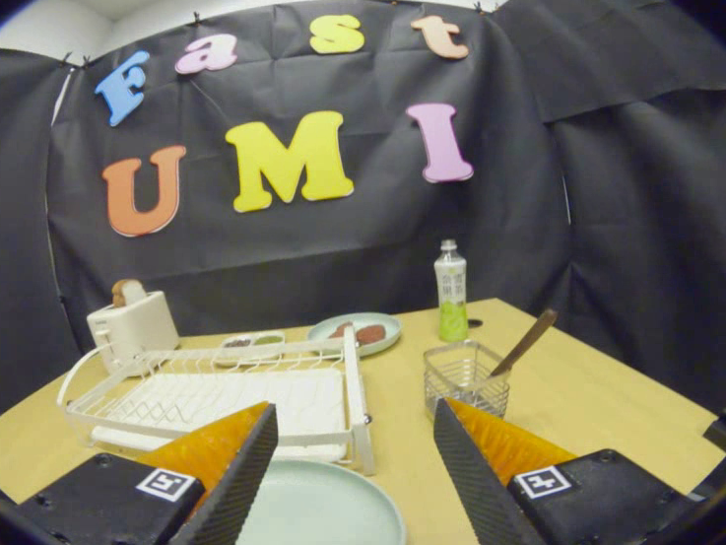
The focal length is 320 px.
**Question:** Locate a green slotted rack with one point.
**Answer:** I don't see the green slotted rack anywhere in the frame.

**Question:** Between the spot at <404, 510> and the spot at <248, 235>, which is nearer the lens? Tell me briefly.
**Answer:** I'd say the spot at <404, 510>.

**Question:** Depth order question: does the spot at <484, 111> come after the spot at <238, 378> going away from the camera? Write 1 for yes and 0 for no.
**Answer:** 1

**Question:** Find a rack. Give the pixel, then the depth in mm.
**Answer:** <220, 396>, 441 mm

